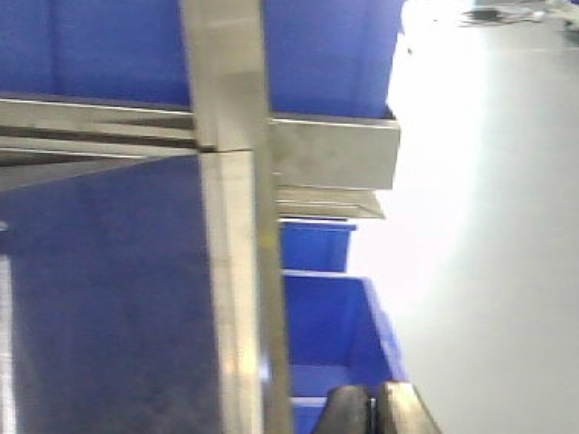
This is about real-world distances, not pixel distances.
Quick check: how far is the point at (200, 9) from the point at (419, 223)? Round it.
1.7 meters

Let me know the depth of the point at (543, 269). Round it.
1.9 meters

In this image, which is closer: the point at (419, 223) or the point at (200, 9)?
the point at (200, 9)

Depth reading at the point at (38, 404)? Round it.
0.4 meters

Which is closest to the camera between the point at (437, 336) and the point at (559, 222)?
the point at (437, 336)

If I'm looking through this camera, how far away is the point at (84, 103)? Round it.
0.7 meters

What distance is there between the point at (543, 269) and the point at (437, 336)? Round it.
0.4 meters

